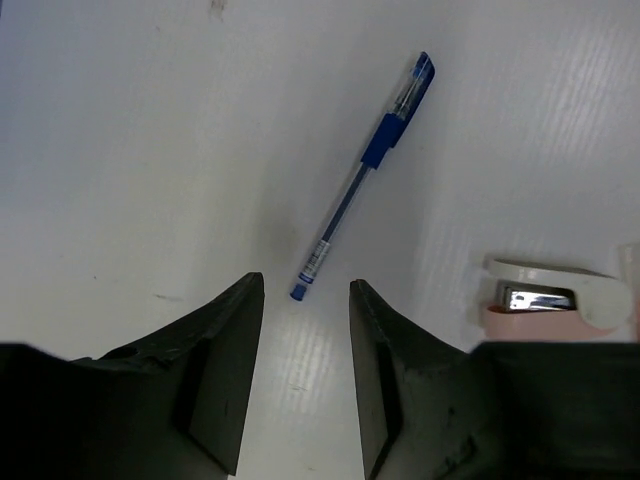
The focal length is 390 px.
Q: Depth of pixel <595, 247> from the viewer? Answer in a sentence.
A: It's 0.213 metres away.
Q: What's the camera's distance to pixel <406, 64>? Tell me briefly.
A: About 0.212 metres.
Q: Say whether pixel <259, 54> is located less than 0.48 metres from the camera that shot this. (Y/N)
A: Y
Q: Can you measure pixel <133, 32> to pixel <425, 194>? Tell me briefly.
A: 0.189 metres or so.
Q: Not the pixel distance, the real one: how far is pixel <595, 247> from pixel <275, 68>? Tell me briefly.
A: About 0.202 metres apart.
